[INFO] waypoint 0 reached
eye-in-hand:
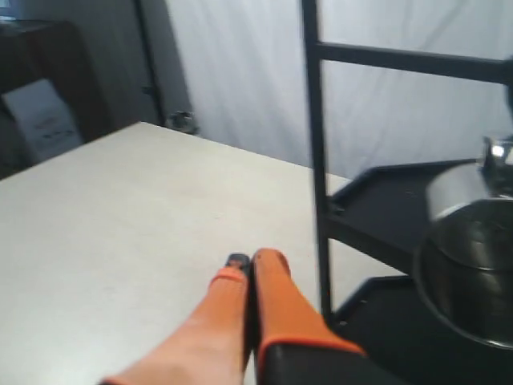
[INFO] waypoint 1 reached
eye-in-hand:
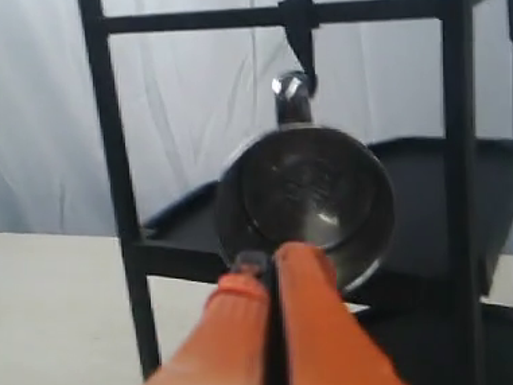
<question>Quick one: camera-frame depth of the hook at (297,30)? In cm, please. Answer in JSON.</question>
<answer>{"result_cm": 31.7}</answer>
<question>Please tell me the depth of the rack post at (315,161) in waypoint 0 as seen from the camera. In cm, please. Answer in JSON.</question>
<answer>{"result_cm": 33.4}</answer>
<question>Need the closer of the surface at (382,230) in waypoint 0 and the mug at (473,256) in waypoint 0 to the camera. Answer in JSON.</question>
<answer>{"result": "mug at (473,256) in waypoint 0"}</answer>
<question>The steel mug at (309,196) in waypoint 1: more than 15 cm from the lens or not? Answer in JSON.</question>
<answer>{"result": true}</answer>
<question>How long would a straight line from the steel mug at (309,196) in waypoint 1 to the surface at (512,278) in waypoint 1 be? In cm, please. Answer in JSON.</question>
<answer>{"result_cm": 40.5}</answer>
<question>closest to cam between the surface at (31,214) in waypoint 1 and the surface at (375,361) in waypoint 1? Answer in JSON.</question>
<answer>{"result": "surface at (375,361) in waypoint 1"}</answer>
